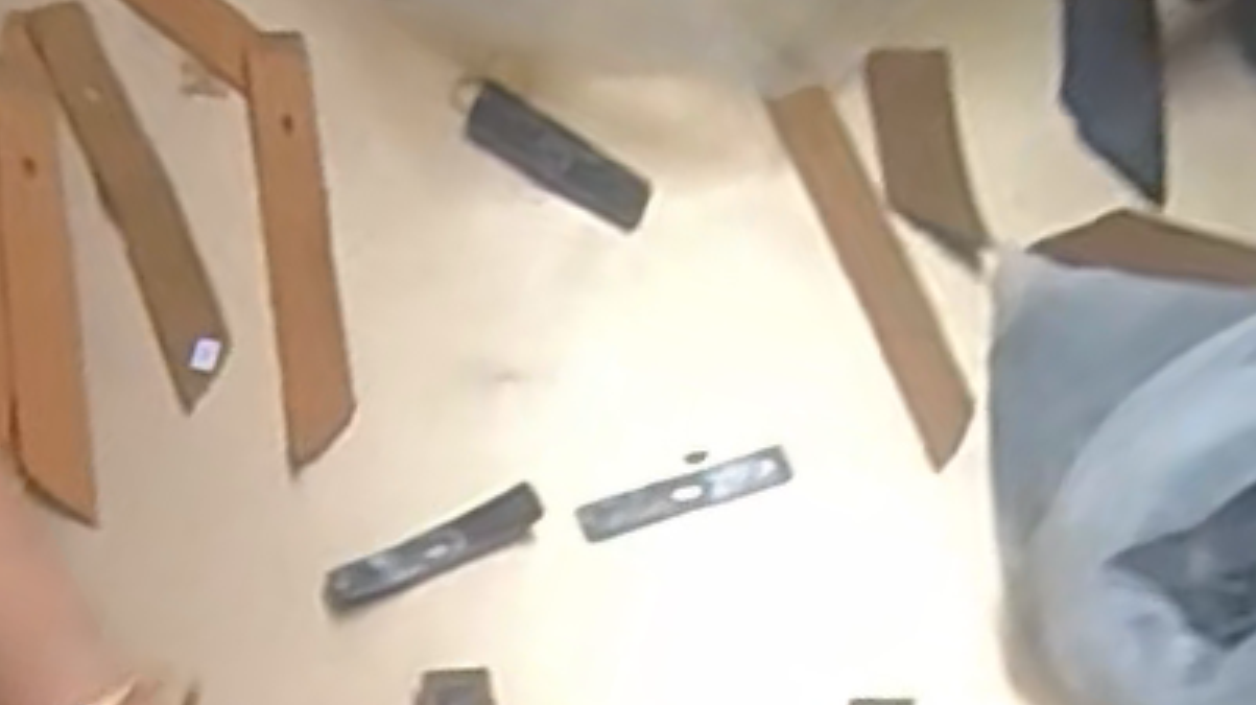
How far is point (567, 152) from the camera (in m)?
0.465
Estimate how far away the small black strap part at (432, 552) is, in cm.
42.0
